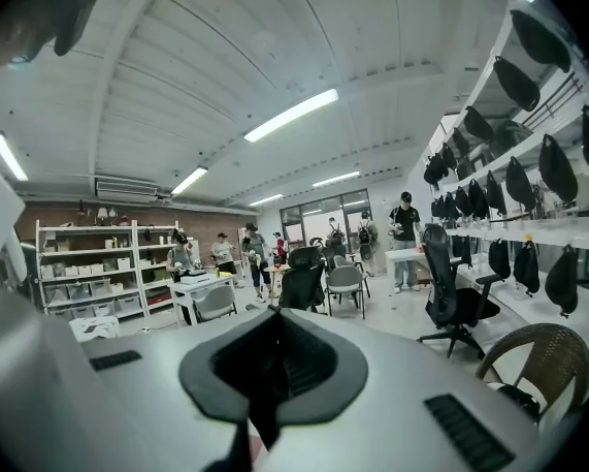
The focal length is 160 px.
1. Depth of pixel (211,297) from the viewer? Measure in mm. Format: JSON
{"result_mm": 1486}
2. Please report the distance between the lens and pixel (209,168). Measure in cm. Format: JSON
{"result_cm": 258.0}
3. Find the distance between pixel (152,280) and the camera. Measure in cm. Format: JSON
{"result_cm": 251.2}
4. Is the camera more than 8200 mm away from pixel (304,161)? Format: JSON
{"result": false}
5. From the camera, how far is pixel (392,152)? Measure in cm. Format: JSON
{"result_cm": 287.5}
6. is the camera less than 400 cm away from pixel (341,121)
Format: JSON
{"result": true}
